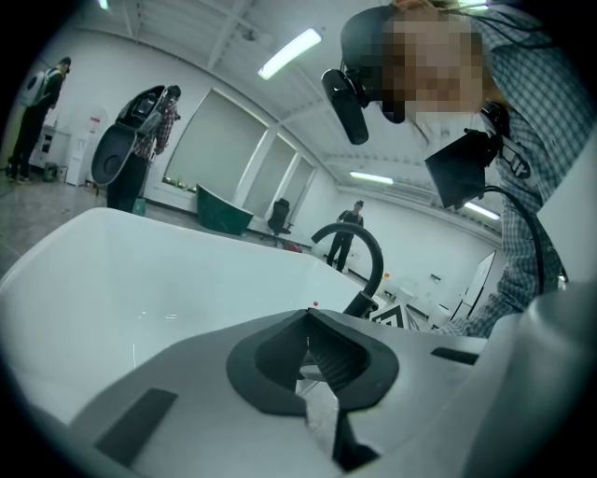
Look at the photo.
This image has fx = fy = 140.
### Could you figure out which of pixel (210, 251) and pixel (386, 224) is farther away?
pixel (386, 224)

### Need to know the nearer one: pixel (277, 348) or pixel (353, 285).
pixel (277, 348)

### Determine whether pixel (233, 161) is located at a distance greater than 500 centimetres from the camera.
no

### Would you say pixel (299, 263) is behind pixel (324, 209), depth-wise, from the camera's view?
no

